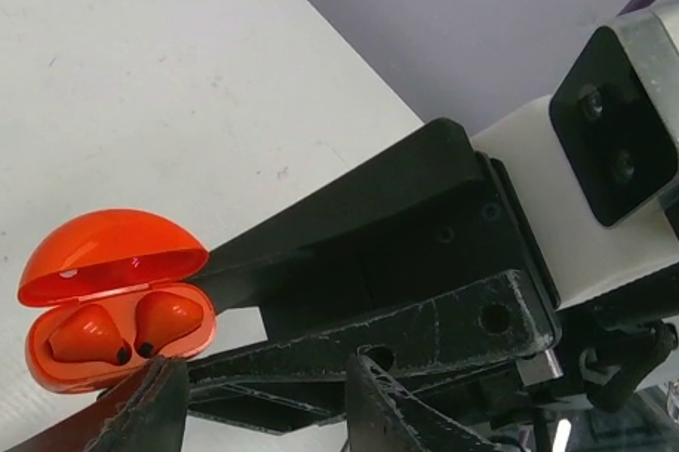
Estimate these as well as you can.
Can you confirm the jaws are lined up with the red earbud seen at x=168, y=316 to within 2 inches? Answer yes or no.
yes
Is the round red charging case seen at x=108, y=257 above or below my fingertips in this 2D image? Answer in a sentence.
The round red charging case seen at x=108, y=257 appears above the fingertips in the 2D image.
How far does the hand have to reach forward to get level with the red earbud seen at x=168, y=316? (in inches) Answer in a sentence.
It's 0.4 inches.
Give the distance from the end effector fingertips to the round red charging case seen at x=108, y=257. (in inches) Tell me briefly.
1.9 inches from the fingertips.
